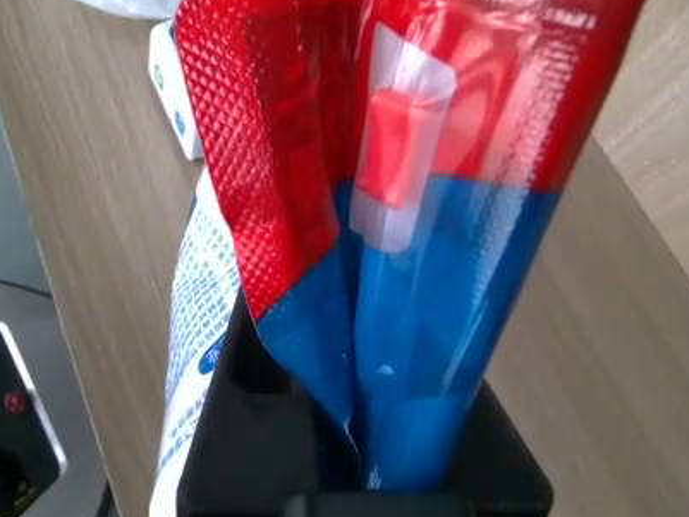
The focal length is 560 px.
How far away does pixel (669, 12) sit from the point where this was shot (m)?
I'd say 0.415 m.
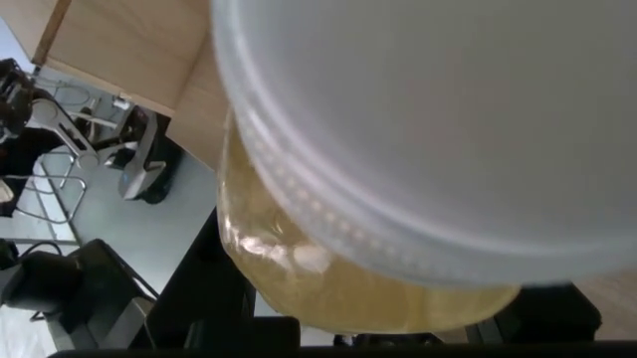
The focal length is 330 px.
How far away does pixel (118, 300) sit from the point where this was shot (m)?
I'd say 0.462 m.
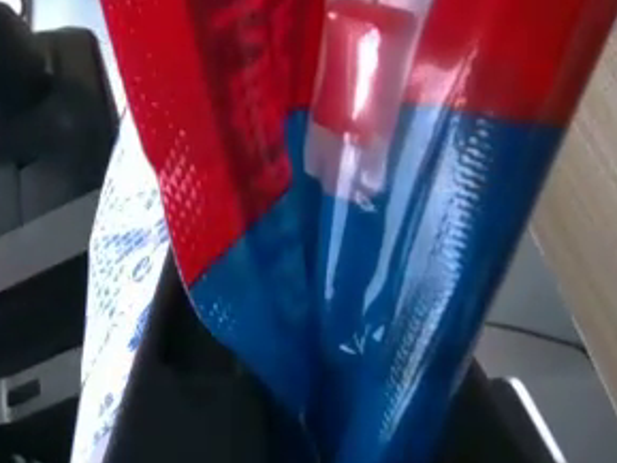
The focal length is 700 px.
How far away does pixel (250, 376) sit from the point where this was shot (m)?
I'd say 0.077 m.
